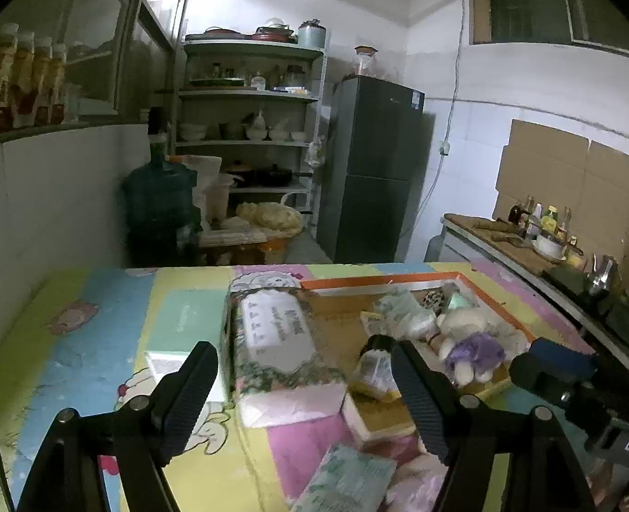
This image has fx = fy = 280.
**Question:** Point x=529, y=250 or point x=389, y=111: which one is farther away from the camera?
**Answer:** point x=389, y=111

**Question:** Which of point x=353, y=236 and the table located at x=81, y=353 is at the front, depth-wise?
**Answer:** table located at x=81, y=353

**Question:** Which is more close to camera, point x=102, y=241 or point x=252, y=81?
**Answer:** point x=102, y=241

**Question:** Give the pixel coordinates of a small green packet.
**Answer:** x=346, y=495

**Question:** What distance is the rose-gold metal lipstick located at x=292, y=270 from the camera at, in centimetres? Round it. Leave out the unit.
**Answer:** not visible

